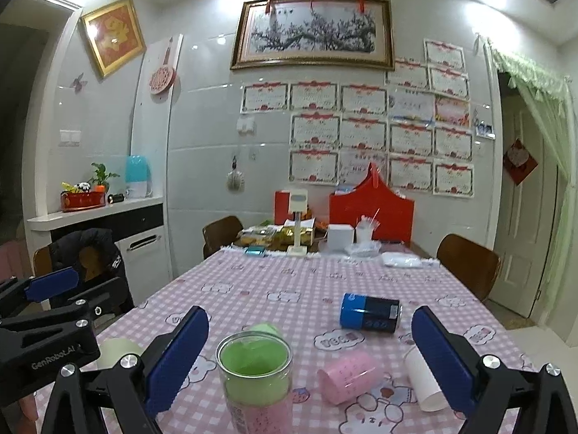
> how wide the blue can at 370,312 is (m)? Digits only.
0.065
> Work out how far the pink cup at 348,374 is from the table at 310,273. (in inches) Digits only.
18.8
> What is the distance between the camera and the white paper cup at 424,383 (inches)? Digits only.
10.3
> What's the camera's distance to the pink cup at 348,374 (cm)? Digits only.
27.8
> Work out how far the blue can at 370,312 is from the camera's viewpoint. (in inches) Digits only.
17.2
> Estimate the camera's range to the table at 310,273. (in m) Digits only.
0.750
